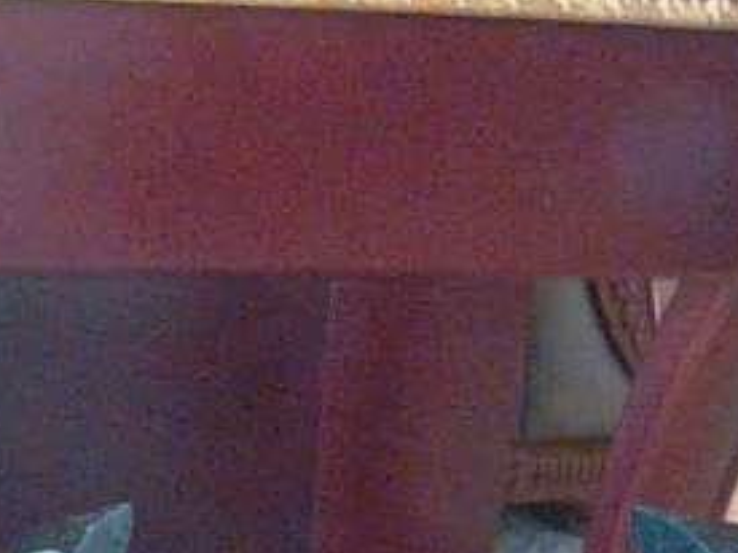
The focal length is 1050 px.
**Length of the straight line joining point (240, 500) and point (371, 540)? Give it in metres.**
0.136 m.

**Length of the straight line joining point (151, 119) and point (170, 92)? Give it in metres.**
0.013 m.

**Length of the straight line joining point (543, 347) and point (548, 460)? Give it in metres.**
0.161 m.

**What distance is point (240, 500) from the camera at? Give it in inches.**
37.6 in.

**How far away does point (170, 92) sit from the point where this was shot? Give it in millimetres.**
406 mm.

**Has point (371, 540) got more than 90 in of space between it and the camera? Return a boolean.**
False

